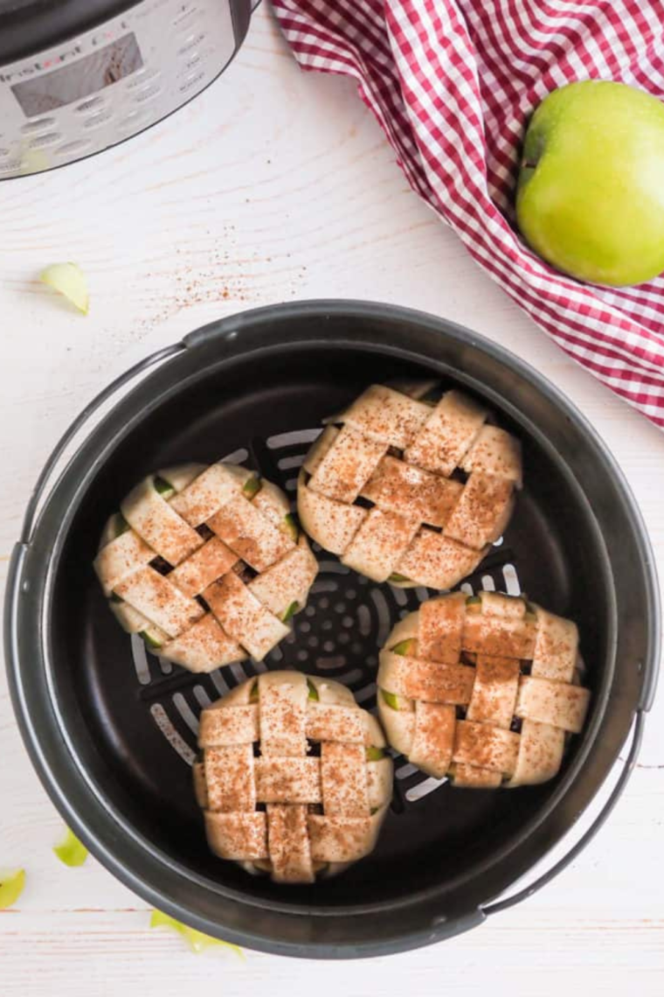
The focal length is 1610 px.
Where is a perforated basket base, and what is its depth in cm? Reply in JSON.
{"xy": [319, 643], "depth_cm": 60.5}
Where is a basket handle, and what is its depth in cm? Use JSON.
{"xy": [585, 835], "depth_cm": 53.2}
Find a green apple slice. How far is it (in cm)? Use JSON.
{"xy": [191, 934], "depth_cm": 59.6}
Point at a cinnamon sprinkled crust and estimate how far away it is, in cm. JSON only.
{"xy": [206, 565], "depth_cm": 56.6}
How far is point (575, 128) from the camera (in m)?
0.566
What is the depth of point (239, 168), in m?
0.590
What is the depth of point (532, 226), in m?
0.576
